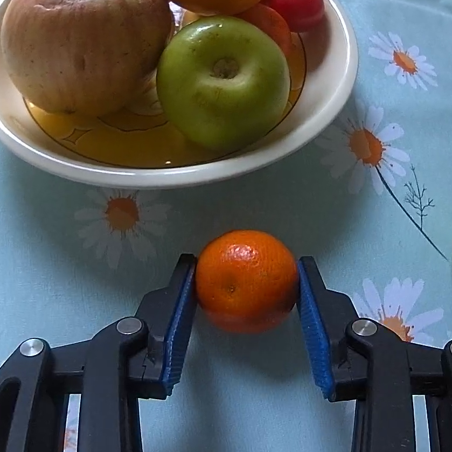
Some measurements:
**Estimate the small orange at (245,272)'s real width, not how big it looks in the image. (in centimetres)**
3.3 cm or so.

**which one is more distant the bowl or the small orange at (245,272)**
Looks like the bowl.

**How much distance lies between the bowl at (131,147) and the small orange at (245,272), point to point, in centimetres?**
approx 7.4 cm

